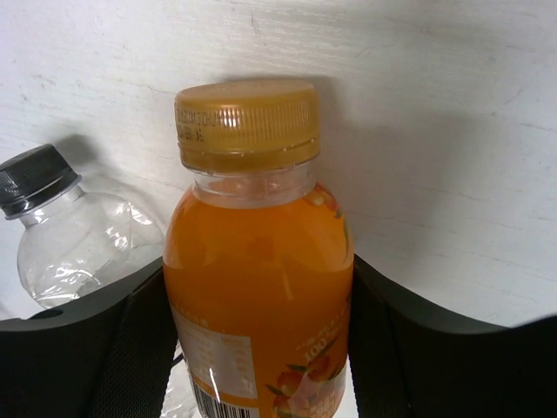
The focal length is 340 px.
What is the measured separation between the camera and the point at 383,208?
132 millimetres

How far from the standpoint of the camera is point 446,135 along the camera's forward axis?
107 millimetres

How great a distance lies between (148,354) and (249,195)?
5.7 centimetres

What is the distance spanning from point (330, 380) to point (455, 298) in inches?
3.04

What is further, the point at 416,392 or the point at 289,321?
the point at 289,321

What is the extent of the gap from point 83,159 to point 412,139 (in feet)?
0.475

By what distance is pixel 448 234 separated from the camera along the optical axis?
0.432 ft

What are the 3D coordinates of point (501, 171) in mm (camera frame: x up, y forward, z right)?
(14, 110, 72)

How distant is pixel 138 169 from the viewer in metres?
0.154

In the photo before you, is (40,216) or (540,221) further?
(40,216)

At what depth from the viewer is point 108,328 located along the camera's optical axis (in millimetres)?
79

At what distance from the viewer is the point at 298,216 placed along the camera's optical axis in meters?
0.096

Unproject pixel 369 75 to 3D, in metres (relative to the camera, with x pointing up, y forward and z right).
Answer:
(0.042, 0.101, 0.027)

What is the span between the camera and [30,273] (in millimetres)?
147

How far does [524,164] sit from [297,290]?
0.082 meters

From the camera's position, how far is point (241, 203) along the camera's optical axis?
9.4cm

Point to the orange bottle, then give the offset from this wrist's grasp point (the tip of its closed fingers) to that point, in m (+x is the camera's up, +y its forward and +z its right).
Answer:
(256, 261), offset (0.004, -0.059, 0.000)

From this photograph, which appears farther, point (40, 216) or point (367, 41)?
point (40, 216)
